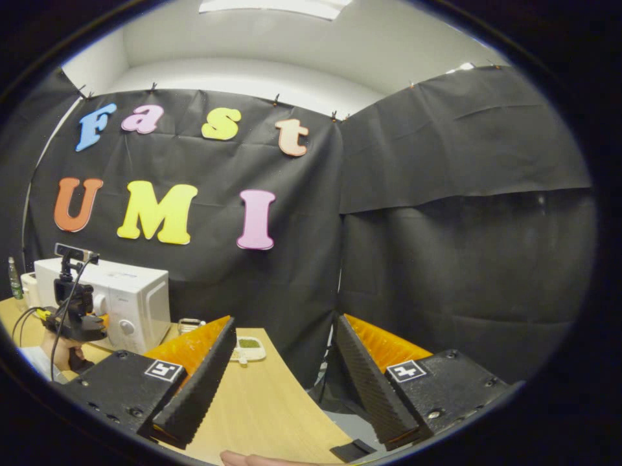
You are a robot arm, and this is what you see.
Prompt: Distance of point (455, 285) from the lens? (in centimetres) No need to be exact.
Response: 57 centimetres

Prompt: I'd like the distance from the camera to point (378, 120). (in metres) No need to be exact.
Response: 0.93 metres

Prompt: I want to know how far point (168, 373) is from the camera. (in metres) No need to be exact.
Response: 0.05 metres

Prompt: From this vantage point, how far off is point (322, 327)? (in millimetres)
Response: 1038 millimetres

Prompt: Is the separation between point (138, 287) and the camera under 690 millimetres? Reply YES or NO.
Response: YES

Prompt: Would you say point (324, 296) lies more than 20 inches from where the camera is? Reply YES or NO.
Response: YES

